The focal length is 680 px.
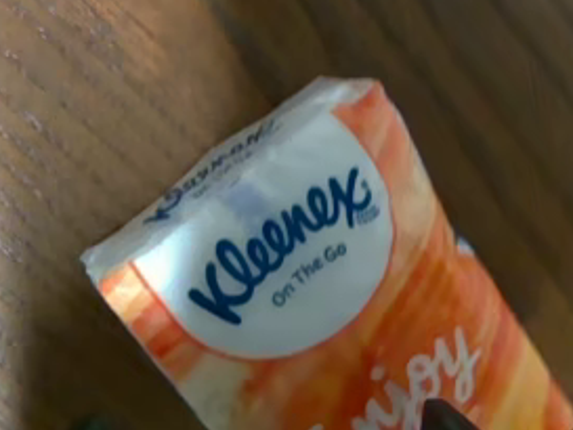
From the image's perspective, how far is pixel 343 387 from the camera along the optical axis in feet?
0.327

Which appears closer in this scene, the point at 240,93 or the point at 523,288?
the point at 240,93

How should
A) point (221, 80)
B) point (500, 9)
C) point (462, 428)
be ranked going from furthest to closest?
point (500, 9)
point (221, 80)
point (462, 428)

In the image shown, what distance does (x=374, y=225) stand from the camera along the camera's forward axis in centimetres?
10.1

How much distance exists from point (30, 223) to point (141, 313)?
31mm

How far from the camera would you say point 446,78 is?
0.140m

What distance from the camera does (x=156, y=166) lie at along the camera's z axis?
0.117 metres

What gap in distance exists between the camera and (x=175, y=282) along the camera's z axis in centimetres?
9.1

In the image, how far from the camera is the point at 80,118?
0.112 metres

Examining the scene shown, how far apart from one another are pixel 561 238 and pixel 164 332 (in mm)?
98

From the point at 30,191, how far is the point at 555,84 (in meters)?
0.111

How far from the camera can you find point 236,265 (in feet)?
0.306

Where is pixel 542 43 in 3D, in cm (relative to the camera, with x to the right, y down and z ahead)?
(5.5, -3.7, 14.9)

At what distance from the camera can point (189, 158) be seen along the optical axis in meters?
0.120

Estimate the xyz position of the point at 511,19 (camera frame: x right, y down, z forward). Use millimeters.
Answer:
(47, -41, 145)

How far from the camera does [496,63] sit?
0.473ft

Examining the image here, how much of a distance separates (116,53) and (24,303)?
0.146 feet

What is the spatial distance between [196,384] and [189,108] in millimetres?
50

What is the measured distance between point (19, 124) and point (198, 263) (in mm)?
42

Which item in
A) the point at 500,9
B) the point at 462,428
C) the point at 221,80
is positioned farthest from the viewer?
the point at 500,9

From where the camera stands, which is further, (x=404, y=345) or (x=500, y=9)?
(x=500, y=9)

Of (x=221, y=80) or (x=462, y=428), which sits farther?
(x=221, y=80)

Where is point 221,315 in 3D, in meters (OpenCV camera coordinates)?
(-0.009, 0.014, 0.093)
